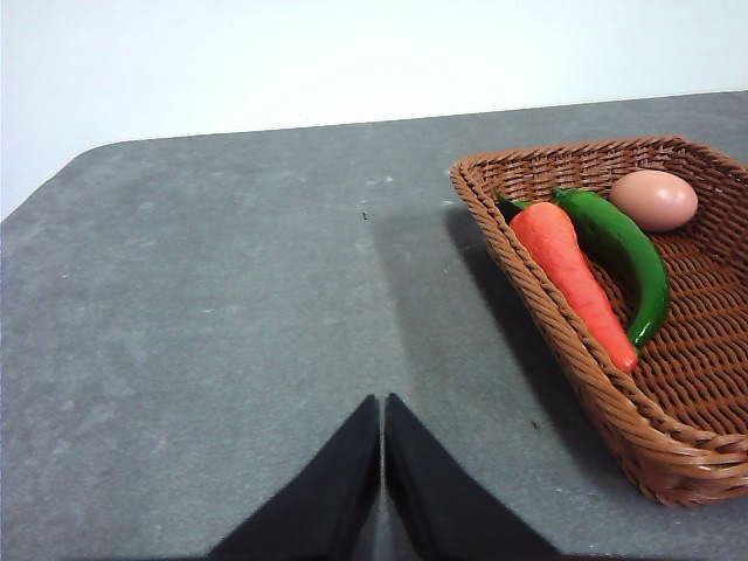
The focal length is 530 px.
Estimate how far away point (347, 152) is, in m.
0.627
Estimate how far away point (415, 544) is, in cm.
8.6
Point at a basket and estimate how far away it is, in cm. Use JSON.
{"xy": [561, 321], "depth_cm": 23.5}
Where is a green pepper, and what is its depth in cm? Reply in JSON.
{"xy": [625, 258], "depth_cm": 33.4}
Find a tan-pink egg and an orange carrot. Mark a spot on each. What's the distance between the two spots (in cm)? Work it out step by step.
Tan-pink egg: pixel (655, 199), depth ≈ 38.0 cm
Orange carrot: pixel (573, 275), depth ≈ 30.5 cm
Gap in the image plane ≈ 10.1 cm
Depth gap = 38.0 - 30.5 = 7.5 cm
Total distance = √(gap in the image plane² + depth gap²) = √(10.1² + 7.5²) = 12.6 cm
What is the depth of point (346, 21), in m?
0.655
